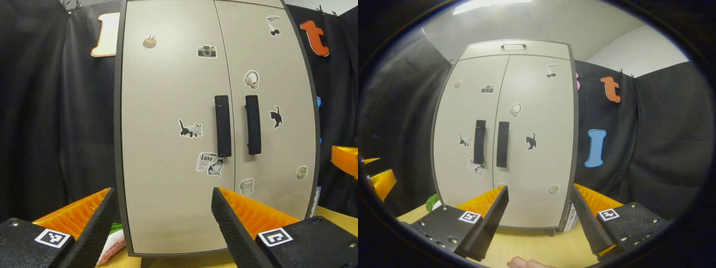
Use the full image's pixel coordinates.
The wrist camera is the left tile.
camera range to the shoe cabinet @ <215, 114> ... 15.0 in
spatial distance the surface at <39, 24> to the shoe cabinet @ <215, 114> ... 30.8 in
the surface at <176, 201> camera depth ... 16.2 in
